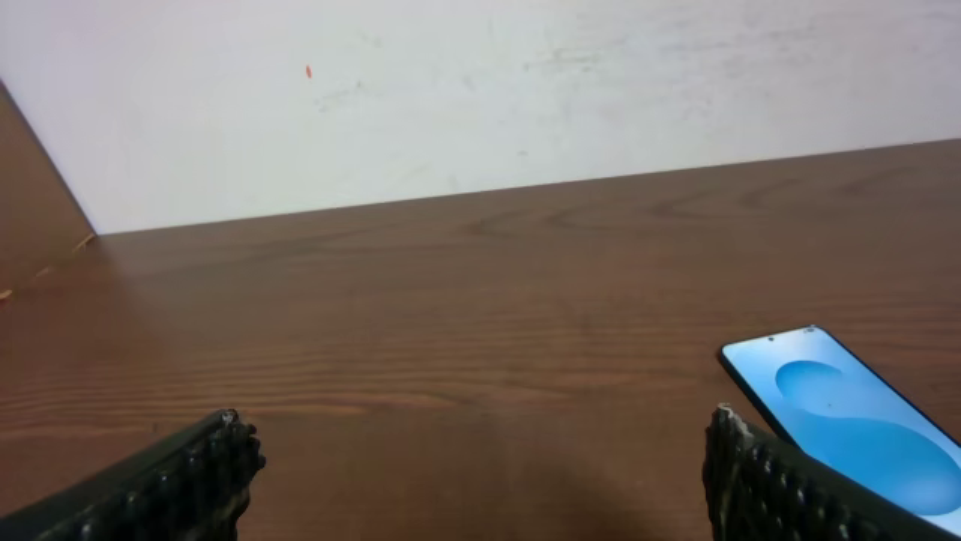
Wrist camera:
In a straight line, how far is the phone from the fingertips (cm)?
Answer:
27.0
